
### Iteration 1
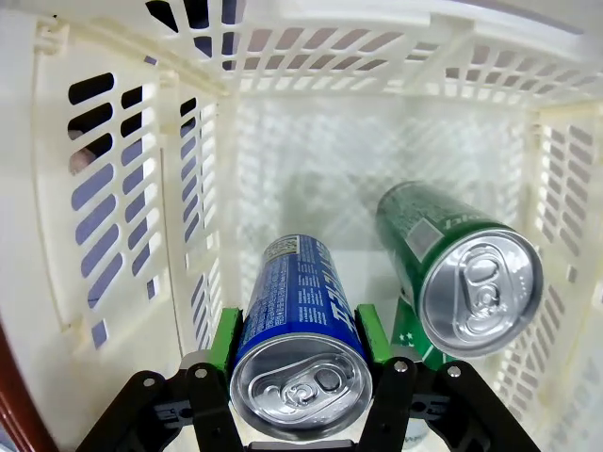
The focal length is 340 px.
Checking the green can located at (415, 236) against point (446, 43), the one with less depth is point (446, 43).
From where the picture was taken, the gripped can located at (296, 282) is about 14.4 cm away.
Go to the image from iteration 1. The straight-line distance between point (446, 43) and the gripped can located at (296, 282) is 11.4 cm.

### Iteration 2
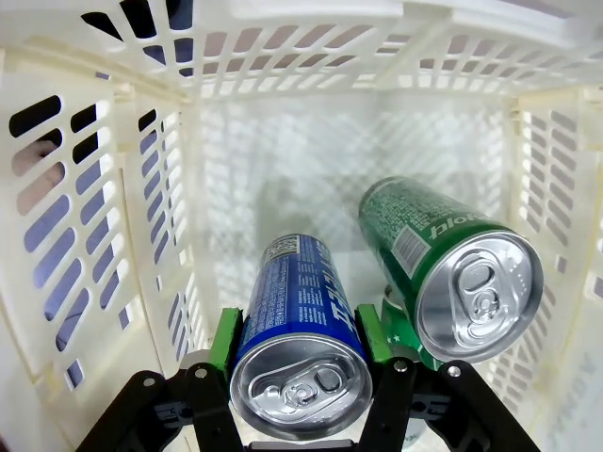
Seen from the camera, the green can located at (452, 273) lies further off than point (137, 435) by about 2.4 cm.
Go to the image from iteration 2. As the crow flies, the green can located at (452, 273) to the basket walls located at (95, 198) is 13.0 cm.

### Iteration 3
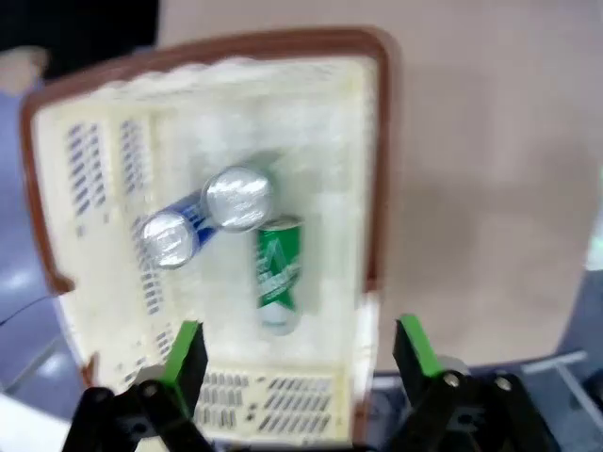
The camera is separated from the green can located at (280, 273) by 36.2 cm.
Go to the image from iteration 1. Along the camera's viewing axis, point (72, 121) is 8.5 cm out.
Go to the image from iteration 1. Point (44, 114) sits 7.1 cm from the camera.
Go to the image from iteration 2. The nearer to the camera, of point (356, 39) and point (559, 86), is point (356, 39).
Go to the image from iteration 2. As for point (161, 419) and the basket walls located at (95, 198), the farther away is the basket walls located at (95, 198).
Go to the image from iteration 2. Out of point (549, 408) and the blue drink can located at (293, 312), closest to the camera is the blue drink can located at (293, 312).
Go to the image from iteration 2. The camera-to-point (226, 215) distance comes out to 23.1 cm.
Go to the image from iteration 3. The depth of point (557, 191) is 35.0 cm.
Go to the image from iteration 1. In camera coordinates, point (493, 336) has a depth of 11.3 cm.
